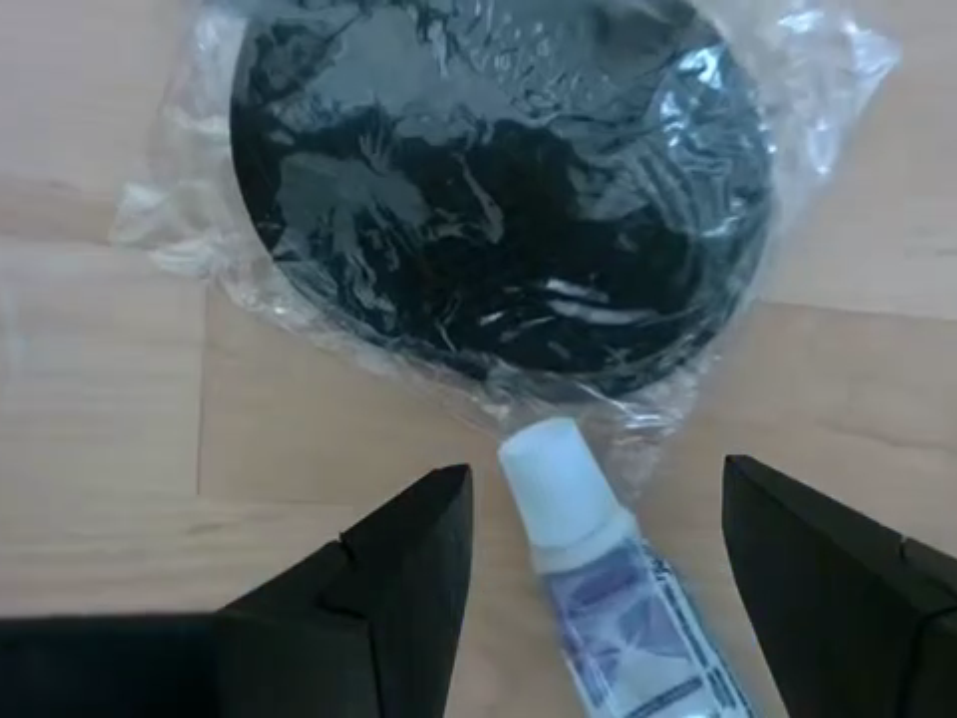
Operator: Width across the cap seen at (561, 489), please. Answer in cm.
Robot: The cap seen at (561, 489) measures 1.6 centimetres across.
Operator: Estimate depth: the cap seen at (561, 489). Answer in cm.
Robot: The cap seen at (561, 489) has a depth from the camera of 11.3 centimetres.
